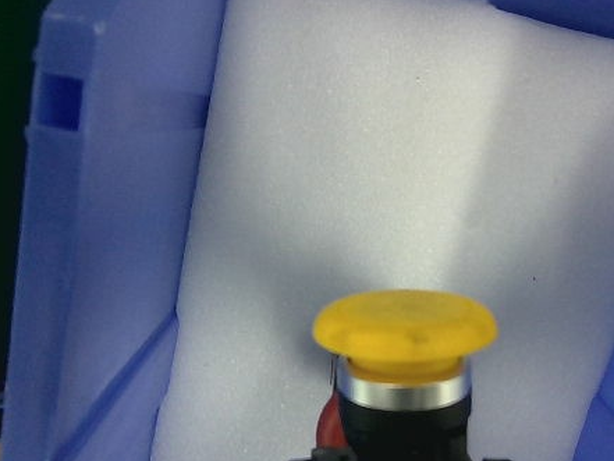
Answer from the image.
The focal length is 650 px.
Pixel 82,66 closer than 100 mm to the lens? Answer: no
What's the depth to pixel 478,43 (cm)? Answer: about 23.1 cm
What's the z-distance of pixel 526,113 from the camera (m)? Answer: about 0.234 m
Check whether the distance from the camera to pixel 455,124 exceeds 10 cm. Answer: yes
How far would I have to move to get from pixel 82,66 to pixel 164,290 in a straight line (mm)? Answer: about 111 mm
